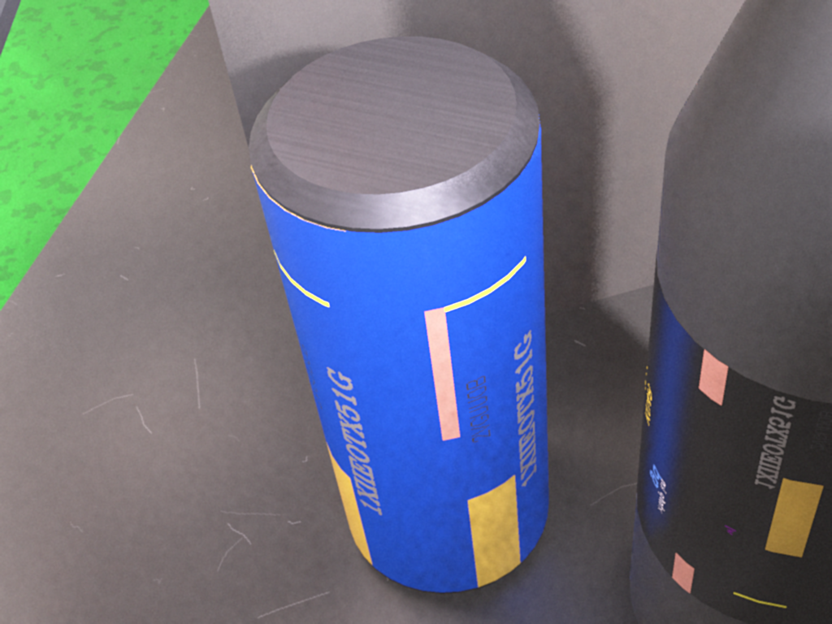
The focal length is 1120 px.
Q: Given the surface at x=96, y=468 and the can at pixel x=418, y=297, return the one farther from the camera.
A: The surface at x=96, y=468
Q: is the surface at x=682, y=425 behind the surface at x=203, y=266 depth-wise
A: No
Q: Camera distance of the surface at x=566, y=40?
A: 27 centimetres
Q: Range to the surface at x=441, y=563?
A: 27 centimetres
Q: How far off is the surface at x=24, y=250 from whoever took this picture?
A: 39 centimetres
